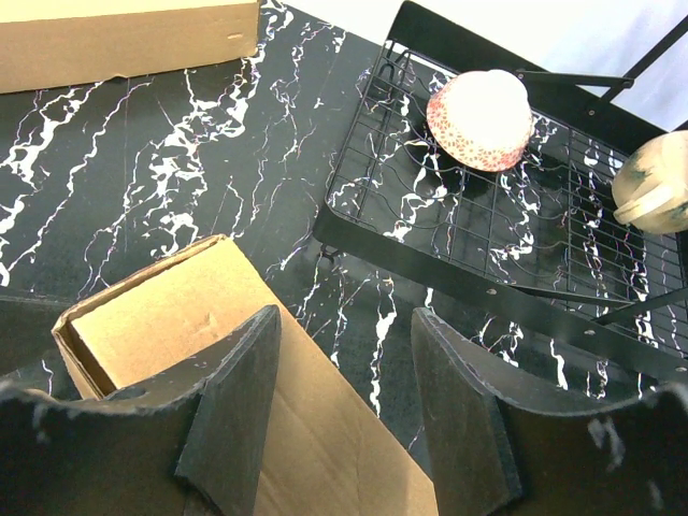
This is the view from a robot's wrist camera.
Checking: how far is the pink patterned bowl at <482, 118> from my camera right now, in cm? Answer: 40.8 centimeters.
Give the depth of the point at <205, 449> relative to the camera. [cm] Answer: 7.5 centimeters.
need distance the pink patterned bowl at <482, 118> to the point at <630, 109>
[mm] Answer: 279 millimeters.
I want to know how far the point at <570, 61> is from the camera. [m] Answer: 0.506 meters.
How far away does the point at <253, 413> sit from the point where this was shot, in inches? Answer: 4.4 inches.
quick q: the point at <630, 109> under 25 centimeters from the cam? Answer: No.
